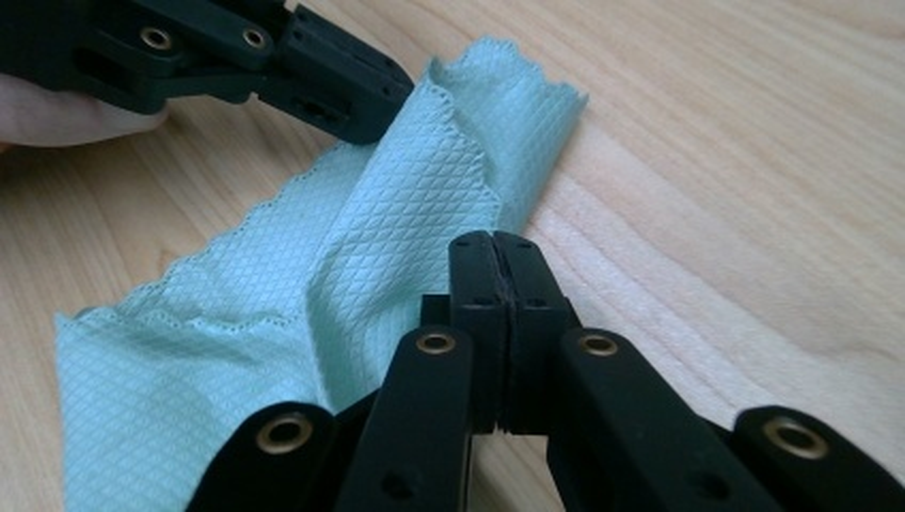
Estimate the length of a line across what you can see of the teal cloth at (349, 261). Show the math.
True size ≈ 17.3 cm
Edges: (64, 455), (583, 103)
Size in pixels = √((583 − 64)² + (455 − 103)²) = 627 px
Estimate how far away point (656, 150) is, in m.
0.140
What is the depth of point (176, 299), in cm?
13.6
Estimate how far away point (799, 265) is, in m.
0.121
